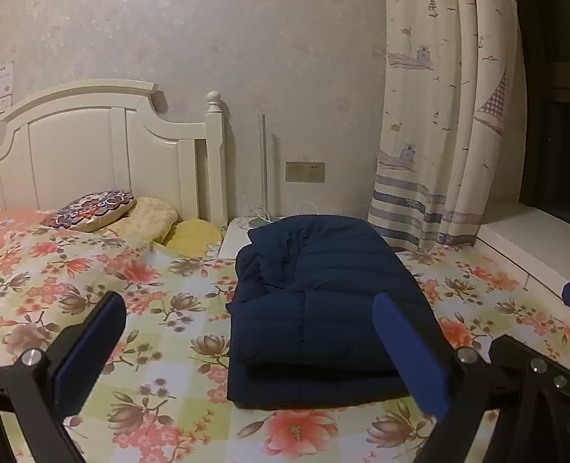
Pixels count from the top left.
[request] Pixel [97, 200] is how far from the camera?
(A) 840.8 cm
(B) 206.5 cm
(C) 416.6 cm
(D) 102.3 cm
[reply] (D) 102.3 cm
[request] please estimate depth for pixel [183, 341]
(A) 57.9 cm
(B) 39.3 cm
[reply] (B) 39.3 cm
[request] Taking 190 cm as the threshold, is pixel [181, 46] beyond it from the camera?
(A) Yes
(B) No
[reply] (B) No
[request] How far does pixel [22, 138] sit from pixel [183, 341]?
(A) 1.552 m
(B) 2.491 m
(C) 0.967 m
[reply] (A) 1.552 m
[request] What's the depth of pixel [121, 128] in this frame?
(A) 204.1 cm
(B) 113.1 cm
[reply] (B) 113.1 cm
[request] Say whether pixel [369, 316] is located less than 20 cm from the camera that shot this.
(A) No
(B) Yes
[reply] (A) No
